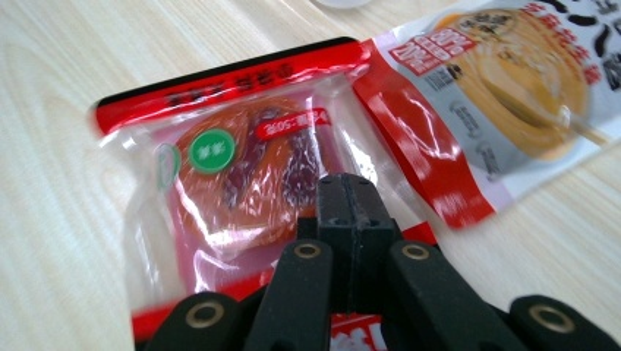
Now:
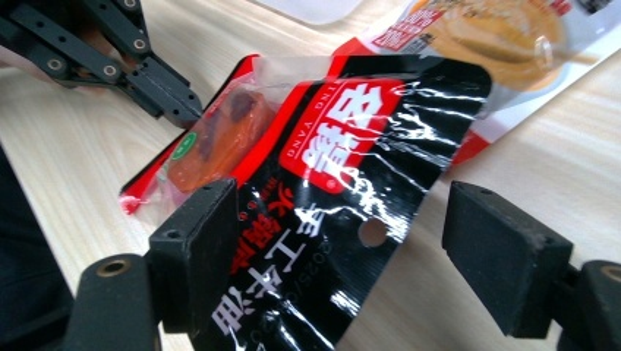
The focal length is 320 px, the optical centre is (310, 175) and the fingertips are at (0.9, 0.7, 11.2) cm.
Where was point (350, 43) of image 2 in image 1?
[365, 44]
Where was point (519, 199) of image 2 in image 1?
[506, 272]
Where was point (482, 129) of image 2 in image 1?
[490, 193]
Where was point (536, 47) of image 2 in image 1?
[559, 114]
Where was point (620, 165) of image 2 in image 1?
[601, 257]
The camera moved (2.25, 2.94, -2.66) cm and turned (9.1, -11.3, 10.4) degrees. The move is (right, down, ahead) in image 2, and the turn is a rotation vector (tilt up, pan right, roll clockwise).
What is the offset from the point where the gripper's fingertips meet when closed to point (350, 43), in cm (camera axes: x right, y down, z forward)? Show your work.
Same point in image 1: (365, 44)
Lens distortion: small
With the camera's turn undone = (365, 44) rotated by (-9.1, 11.3, -10.4) degrees = (408, 82)
Disparity in x = 408 - 350 = 58 px
Pixels from centre = 408 - 310 = 98 px
Depth = (focal length · move right - pixels from centre · move ahead) / disparity = (320 · 2.25 - 98 · (-2.66)) / 58 = (720 - (-260.68)) / 58 = 980.68 / 58 = 16.9 cm
Right of the camera ≈ 2.2 cm
Down from the camera ≈ -7.1 cm
From the fingertips = (right, down, depth) - fingertips = (2.2, -7.1, 16.9) - (0.9, 0.7, 11.2) = (1.3, -7.8, 5.7) cm
Between the fingers? no
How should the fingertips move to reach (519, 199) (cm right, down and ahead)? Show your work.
Same point in image 1: (506, 272)
Lens distortion: small
With the camera's turn undone = (506, 272) rotated by (-9.1, 11.3, -10.4) degrees = (647, 300)
Disparity in x = 647 - 519 = 128 px
Pixels from centre = 647 - 310 = 337 px
Depth = (focal length · move right - pixels from centre · move ahead) / disparity = (320 · 2.25 - 337 · (-2.66)) / 128 = (720 - (-896.42)) / 128 = 1616.42 / 128 = 12.6 cm
Right of the camera = (x - centre x) · depth / focal length = (519 - 310) · 12.6 / 320 = 8.2 cm
Down from the camera = (y - centre y) · depth / focal length = (199 - 175) · 12.6 / 320 = 0.9 cm
From the fingertips = (right, down, depth) - fingertips = (8.2, 0.9, 12.6) - (0.9, 0.7, 11.2) = (7.3, 0.2, 1.4) cm
Between the fingers? no
